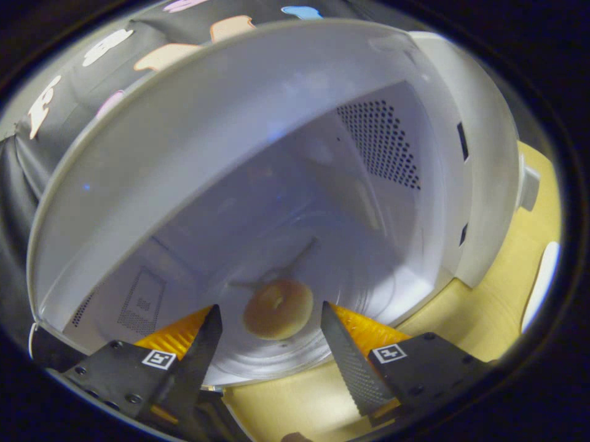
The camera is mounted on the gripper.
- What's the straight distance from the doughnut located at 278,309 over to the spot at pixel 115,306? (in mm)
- My estimate is 192 mm.
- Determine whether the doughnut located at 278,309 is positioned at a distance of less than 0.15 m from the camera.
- Nope.
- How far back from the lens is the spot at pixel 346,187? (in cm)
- It's roughly 19 cm from the lens.
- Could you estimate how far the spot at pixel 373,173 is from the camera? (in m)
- Around 0.13 m.
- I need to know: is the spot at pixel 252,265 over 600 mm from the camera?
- Nope.
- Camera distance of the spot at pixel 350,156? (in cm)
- Close to 14 cm.
